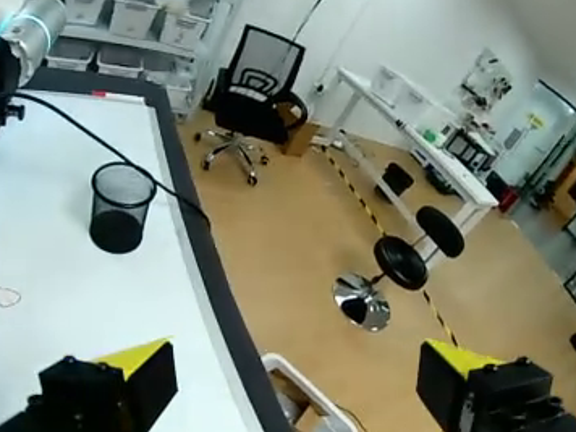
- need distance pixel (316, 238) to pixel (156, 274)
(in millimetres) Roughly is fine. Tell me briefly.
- That's roughly 1639 mm.
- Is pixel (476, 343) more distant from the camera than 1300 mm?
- Yes
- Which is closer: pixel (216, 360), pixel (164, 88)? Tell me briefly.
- Pixel (216, 360), it seems.
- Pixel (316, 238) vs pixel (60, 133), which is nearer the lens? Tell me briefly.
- Pixel (60, 133) is nearer.
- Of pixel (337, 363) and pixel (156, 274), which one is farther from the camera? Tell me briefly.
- My answer is pixel (337, 363).
